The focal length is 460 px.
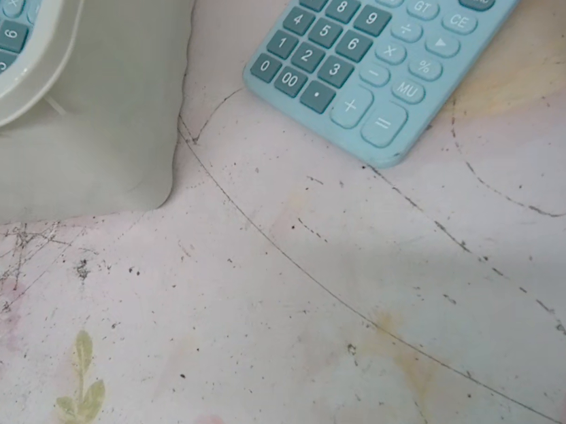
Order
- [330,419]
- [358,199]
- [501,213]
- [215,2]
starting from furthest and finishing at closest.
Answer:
[215,2] > [358,199] > [501,213] > [330,419]

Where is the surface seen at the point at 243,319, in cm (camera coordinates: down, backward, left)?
(5.6, -25.3, 2.4)

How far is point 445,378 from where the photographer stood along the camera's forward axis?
221 millimetres

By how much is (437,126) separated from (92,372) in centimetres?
23.9

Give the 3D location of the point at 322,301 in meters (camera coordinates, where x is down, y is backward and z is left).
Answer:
(0.044, -0.247, -0.018)

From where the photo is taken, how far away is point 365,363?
231 mm

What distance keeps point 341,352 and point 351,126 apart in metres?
0.114

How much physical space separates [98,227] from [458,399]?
231 mm

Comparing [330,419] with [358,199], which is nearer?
[330,419]

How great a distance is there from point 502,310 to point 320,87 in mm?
144

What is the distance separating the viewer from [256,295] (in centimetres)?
25.6

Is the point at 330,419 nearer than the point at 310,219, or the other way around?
the point at 330,419

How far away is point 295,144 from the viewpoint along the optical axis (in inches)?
11.37

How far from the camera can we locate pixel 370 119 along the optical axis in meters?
0.263

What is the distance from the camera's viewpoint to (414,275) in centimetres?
24.1

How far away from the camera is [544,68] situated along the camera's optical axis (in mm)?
268

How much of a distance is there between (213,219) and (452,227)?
13.2 cm

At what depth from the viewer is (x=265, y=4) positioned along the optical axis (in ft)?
1.120

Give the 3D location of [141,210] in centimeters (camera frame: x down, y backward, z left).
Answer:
(-0.1, -28.5, 9.3)

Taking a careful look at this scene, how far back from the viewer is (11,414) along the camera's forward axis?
26.3 centimetres

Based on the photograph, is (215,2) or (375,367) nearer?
(375,367)

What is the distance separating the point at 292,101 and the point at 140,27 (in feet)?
0.323

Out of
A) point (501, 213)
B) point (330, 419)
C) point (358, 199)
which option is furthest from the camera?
point (358, 199)
